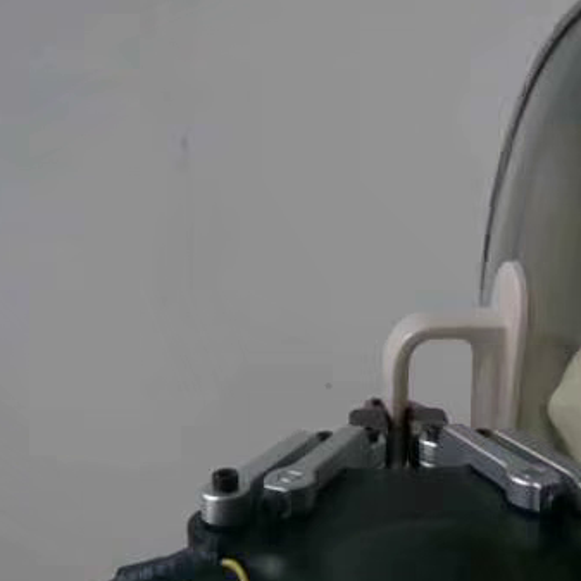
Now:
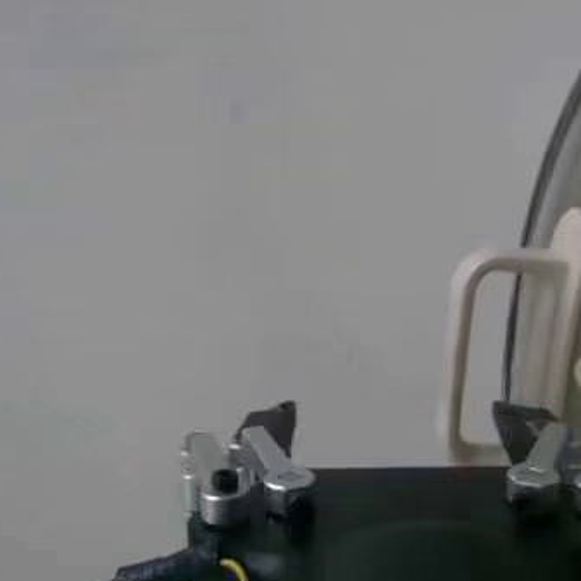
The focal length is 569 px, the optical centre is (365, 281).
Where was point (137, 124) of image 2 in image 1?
[85, 166]
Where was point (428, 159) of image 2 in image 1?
[390, 170]
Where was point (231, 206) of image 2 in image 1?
[193, 239]
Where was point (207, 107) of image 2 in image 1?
[156, 140]
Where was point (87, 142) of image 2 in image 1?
[35, 189]
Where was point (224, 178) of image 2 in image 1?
[182, 212]
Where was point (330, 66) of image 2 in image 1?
[278, 84]
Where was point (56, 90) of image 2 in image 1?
out of view
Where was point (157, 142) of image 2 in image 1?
[108, 181]
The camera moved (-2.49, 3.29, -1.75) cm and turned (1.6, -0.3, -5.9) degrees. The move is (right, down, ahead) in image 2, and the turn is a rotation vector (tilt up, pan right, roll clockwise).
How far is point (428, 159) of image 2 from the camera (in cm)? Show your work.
Match in image 1: (390, 170)
Lens distortion: small
Without the rotation = (390, 170) rotated by (-1.6, 0.3, 5.9) degrees = (403, 190)
Parallax in y = 190 - 159 = 31 px
Pixels from centre = 190 - 281 = -91 px
Depth = (focal length * move down - pixels from centre * move ahead) / parallax = (569 * 3.29 - (-91) * (-1.75)) / 31 = (1872.01 - 159.25) / 31 = 1712.76 / 31 = 55.3 cm
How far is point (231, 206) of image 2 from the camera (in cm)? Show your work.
Match in image 1: (193, 239)
Lens distortion: small
Without the rotation = (193, 239) rotated by (-1.6, 0.3, 5.9) degrees = (201, 238)
Parallax in y = 238 - 206 = 32 px
Pixels from centre = 238 - 281 = -43 px
Depth = (focal length * move down - pixels from centre * move ahead) / parallax = (569 * 3.29 - (-43) * (-1.75)) / 32 = (1872.01 - 75.25) / 32 = 1796.76 / 32 = 56.1 cm
